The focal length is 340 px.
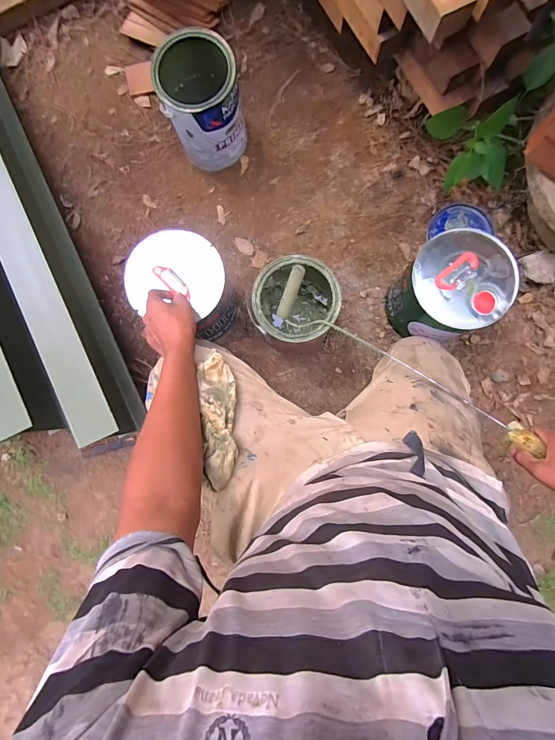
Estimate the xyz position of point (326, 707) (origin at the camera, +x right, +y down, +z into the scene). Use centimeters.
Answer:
(2.4, 16.6, 16.7)

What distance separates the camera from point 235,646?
0.674 feet

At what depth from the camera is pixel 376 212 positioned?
32.91 inches

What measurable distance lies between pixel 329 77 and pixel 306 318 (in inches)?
24.31

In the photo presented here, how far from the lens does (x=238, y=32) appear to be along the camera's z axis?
868 mm

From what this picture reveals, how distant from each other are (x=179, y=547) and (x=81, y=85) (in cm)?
115.4

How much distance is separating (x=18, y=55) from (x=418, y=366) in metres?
1.260

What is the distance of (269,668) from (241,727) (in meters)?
0.029

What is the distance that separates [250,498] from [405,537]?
235 mm

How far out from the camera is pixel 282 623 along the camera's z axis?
0.719ft

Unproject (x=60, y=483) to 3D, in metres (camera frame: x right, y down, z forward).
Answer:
(-0.509, 0.265, 0.800)

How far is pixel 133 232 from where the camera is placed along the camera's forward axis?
0.845 meters

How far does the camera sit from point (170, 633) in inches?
9.27

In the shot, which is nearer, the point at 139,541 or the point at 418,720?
the point at 418,720

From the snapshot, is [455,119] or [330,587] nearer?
[330,587]

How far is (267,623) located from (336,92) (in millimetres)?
1072

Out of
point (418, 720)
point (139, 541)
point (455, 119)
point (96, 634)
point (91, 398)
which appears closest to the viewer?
point (418, 720)

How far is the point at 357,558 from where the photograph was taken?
267mm

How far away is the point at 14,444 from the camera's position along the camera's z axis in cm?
80.3

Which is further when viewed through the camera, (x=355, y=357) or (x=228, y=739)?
(x=355, y=357)

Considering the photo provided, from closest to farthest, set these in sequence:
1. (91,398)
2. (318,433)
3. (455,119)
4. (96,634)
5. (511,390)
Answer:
(96,634), (318,433), (91,398), (455,119), (511,390)

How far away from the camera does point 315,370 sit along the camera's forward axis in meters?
0.814

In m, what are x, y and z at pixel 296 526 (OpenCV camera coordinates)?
(0.020, 0.167, 0.363)
